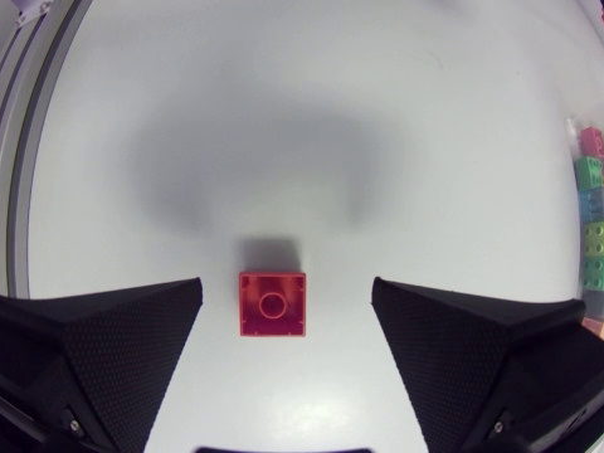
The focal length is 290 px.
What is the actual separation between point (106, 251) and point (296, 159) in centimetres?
13.1

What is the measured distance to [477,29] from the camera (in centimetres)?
18.4

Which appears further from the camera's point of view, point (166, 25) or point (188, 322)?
point (166, 25)

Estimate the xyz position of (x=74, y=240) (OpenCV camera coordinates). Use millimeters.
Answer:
(-150, 12, 146)

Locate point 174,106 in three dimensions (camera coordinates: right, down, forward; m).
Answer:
(-0.081, -0.076, 0.158)

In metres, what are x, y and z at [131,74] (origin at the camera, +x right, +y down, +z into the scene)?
(-0.121, -0.107, 0.157)

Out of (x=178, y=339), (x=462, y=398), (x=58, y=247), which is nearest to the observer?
(x=462, y=398)

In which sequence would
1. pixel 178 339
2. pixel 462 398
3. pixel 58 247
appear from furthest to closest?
pixel 58 247 → pixel 178 339 → pixel 462 398

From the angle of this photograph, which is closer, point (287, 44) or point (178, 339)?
point (178, 339)

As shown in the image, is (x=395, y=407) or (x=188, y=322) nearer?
(x=188, y=322)

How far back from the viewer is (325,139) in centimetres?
16.3

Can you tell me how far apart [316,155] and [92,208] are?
147 mm

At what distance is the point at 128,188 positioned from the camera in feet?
0.499

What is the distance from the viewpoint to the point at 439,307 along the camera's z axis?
0.072m

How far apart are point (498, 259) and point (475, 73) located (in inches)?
5.81

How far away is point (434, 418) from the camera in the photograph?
0.219 ft

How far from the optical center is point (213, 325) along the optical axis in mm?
151

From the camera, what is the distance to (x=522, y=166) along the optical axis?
0.175 m

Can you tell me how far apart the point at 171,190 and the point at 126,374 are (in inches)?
4.59

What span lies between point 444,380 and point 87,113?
248mm

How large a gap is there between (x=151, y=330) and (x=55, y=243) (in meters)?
0.144

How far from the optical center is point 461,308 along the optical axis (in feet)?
0.203

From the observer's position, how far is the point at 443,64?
0.575 ft
